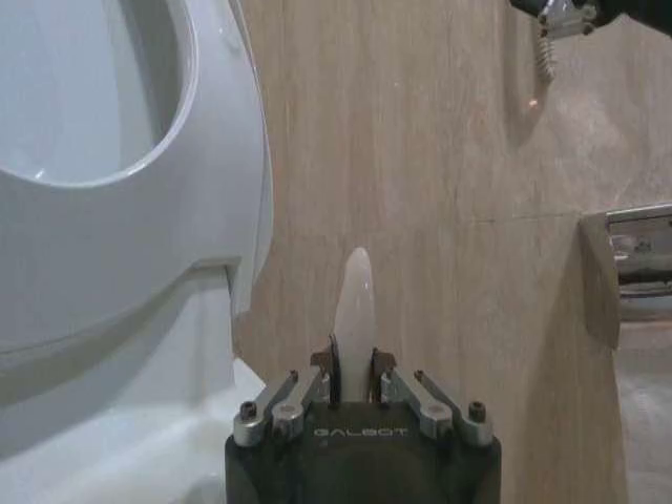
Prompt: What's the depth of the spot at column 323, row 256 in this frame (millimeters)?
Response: Roughly 632 mm

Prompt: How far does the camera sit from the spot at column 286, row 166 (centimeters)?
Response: Roughly 65.5 cm

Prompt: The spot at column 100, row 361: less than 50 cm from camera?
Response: Yes

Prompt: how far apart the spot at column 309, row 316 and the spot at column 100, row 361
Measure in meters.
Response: Roughly 0.444 m

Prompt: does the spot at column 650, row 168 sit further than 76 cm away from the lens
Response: No

